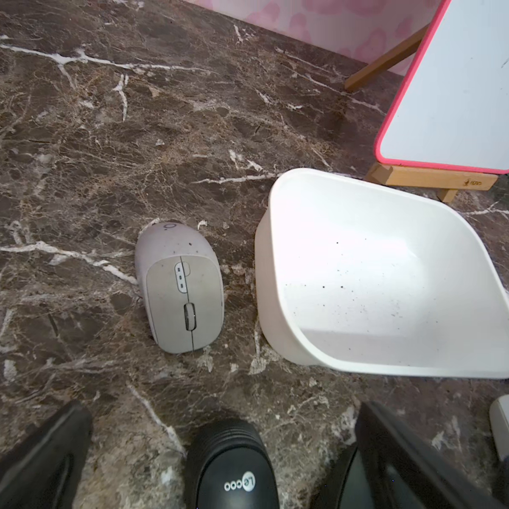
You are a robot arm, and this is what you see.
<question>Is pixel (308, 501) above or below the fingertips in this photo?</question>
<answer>below</answer>
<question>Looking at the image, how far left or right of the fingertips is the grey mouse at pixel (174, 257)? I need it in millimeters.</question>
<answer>left 37 millimeters</answer>
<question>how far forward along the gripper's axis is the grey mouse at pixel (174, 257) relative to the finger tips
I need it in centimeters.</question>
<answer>12.9 centimeters</answer>
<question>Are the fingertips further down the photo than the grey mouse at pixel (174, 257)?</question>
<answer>yes</answer>
